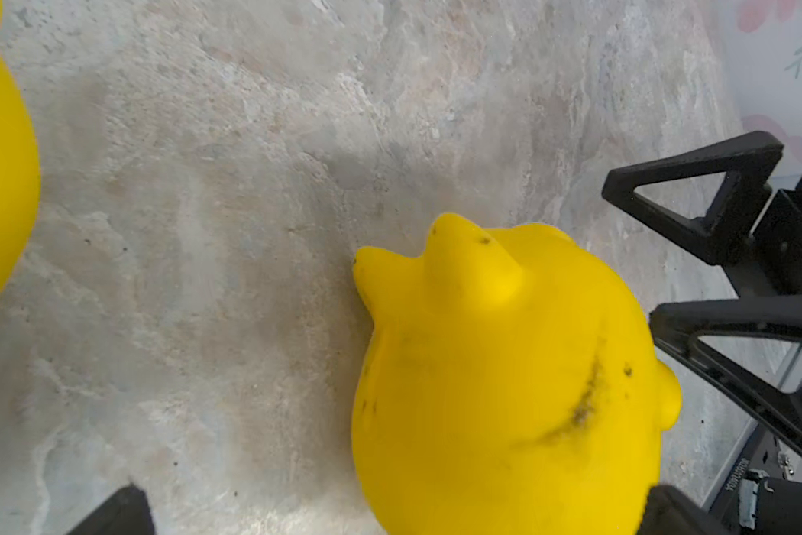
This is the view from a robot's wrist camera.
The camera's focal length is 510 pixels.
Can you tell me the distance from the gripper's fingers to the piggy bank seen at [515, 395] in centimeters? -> Distance is 5.2cm.
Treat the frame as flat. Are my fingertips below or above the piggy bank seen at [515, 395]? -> In the frame, the fingertips are below the piggy bank seen at [515, 395].
